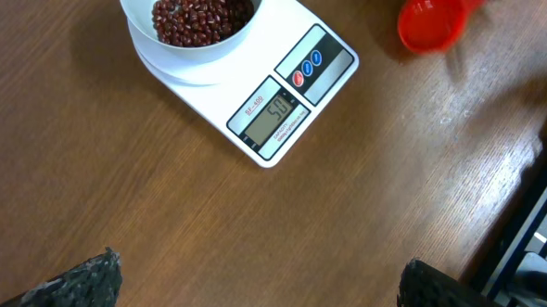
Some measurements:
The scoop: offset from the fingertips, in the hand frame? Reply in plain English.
17 cm right, 7 cm up and 27 cm forward in the gripper frame.
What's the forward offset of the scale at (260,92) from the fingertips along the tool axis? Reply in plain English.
Looks like 23 cm.
